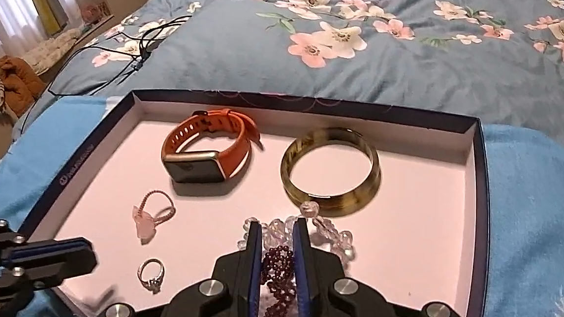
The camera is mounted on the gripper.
To find the orange watch at (184, 165) in a copy of this photo rotated 180 degrees, should you look on the right or left?
Answer: right
If you stood behind the camera looking the way it points, which hand would be on the side of the orange watch at (184, 165): right or left?
Answer: left
